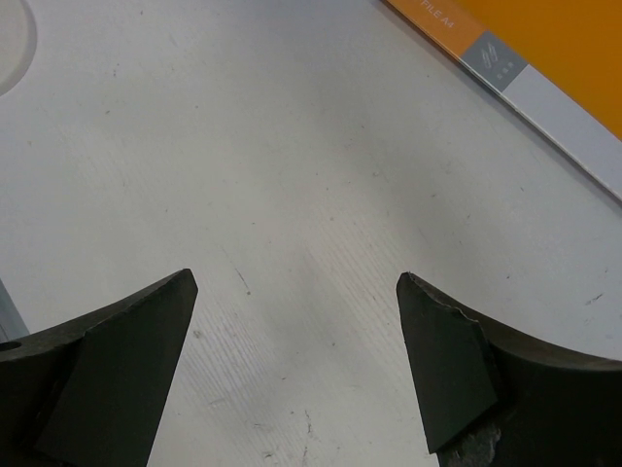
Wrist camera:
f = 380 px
**Question:** am i right that the spot at (30, 393) is further from camera than the spot at (237, 372)
(A) Yes
(B) No
**Answer:** B

**Question:** More than 10 cm between the camera and the spot at (285, 66)?
(A) No
(B) Yes
**Answer:** B

**Question:** what is distance of the spot at (358, 227) to the camera
(A) 28.8 cm
(B) 20.0 cm
(C) 13.8 cm
(D) 9.6 cm
**Answer:** A

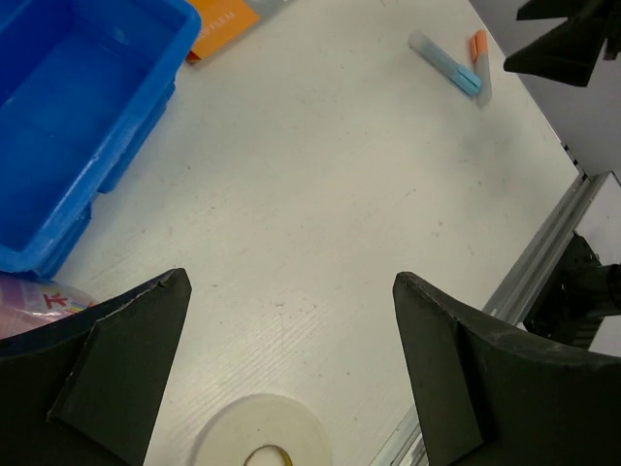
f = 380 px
**Question:** am i right that the spot at (339, 148) is further from camera than the spot at (425, 73)
(A) Yes
(B) No
**Answer:** B

**Question:** More than 46 cm between the camera and the spot at (152, 188)?
(A) No
(B) Yes
**Answer:** A

**Question:** what is distance of the spot at (329, 143) to the camera
(A) 38.6 cm
(B) 74.6 cm
**Answer:** A

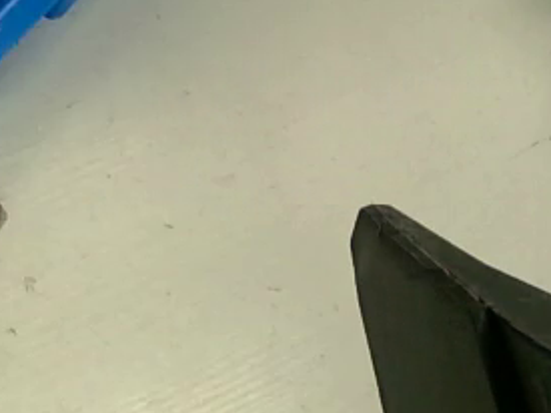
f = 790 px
**Question:** am i right that the spot at (467, 343) is further from camera than the spot at (43, 81)
(A) No
(B) Yes
**Answer:** A

**Question:** More than 17 cm between the camera and the spot at (123, 399)?
(A) No
(B) Yes
**Answer:** B

**Question:** what is distance of the spot at (271, 213) to the camera
(A) 20.7 cm
(B) 37.0 cm
**Answer:** B

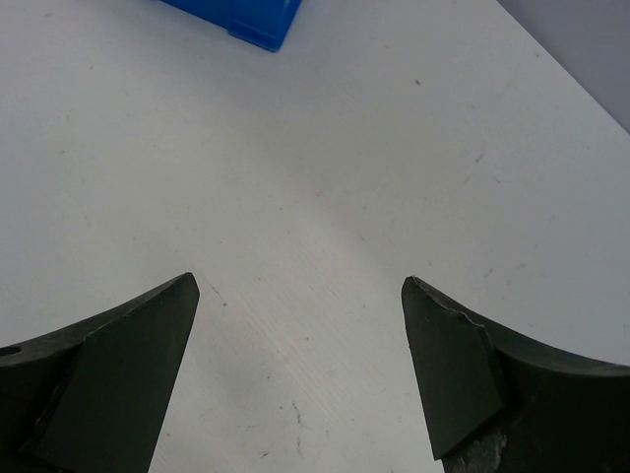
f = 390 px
**Question:** am i right that the spot at (93, 307) is further from camera than the spot at (219, 164)
(A) Yes
(B) No
**Answer:** B

**Question:** More than 20 cm between the camera and the spot at (154, 444)?
(A) No
(B) Yes
**Answer:** A

**Question:** what is distance of the spot at (129, 172) to the camera
(A) 18.0 cm
(B) 32.5 cm
**Answer:** B

